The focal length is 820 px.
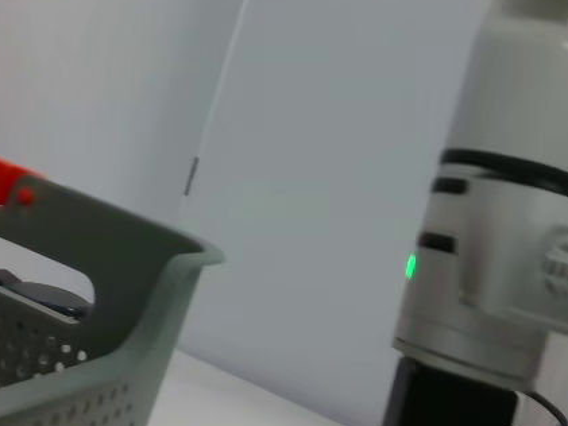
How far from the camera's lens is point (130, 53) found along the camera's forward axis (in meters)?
0.70

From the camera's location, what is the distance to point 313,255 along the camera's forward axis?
2.839ft

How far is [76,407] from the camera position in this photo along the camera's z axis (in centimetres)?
27.1

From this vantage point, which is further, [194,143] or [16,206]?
[194,143]

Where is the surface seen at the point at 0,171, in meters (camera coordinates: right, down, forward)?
(-0.147, -0.021, 0.419)

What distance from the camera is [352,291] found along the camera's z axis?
85.7cm

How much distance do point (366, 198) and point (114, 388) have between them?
1.898ft

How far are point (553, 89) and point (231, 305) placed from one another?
0.57m

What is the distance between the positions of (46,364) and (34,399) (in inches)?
7.04

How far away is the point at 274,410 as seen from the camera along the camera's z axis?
2.626 ft

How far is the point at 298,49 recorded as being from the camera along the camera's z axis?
2.846 feet

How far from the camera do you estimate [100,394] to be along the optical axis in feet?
0.94

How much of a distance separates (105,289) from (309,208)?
19.21 inches

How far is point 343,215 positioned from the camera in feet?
2.82

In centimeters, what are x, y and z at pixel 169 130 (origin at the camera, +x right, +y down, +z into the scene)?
(-11.4, -8.3, 81.0)

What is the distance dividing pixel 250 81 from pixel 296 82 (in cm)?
5.0

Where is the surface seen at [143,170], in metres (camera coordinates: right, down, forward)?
(-0.135, -0.041, 0.785)

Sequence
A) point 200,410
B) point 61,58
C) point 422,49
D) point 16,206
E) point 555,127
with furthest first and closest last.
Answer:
point 422,49 → point 200,410 → point 61,58 → point 16,206 → point 555,127

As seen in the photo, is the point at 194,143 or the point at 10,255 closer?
the point at 10,255

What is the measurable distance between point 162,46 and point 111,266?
1.317 feet

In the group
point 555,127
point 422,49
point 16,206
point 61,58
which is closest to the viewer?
point 555,127

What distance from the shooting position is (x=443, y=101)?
83.7cm

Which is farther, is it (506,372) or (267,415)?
(267,415)
